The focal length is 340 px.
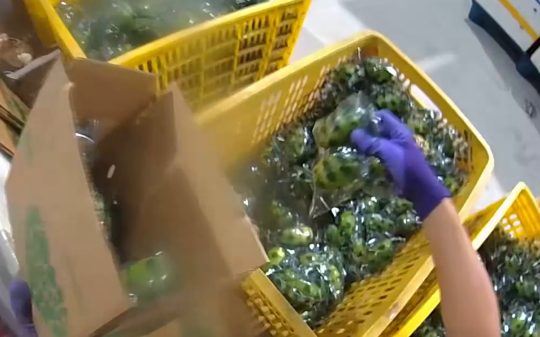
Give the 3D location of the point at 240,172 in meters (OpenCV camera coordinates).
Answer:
(-0.062, 0.008, 0.710)

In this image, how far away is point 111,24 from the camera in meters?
0.651

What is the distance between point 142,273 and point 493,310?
370mm

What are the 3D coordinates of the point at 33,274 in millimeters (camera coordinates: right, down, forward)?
(-191, 83, 212)

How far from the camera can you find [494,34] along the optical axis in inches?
63.87

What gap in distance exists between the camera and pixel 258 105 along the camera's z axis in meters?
0.599

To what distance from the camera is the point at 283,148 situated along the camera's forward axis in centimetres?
72.3

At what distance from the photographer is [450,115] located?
0.685m

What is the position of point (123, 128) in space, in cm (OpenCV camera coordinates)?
(-16.0, -4.7, 34.4)

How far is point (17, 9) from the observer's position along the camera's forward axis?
89.8 centimetres

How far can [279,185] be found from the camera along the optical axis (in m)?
0.717

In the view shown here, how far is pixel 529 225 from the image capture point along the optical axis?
0.663 m

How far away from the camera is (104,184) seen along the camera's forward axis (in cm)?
35.8

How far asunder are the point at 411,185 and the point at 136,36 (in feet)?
2.059
